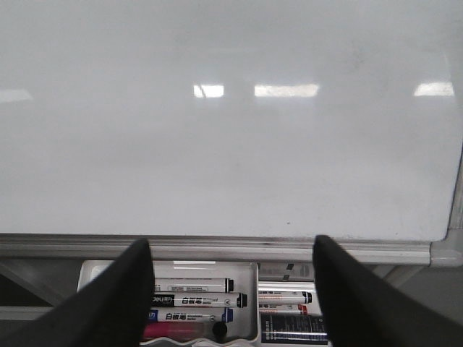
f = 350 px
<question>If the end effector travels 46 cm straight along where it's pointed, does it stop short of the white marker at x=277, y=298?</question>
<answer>no</answer>
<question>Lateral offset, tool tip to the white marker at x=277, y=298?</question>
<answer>6.1 cm right</answer>
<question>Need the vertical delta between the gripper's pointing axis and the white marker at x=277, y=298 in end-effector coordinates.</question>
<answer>26.0 cm down</answer>
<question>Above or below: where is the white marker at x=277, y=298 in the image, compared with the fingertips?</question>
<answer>below</answer>
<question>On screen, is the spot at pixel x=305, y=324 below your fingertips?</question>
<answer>yes</answer>
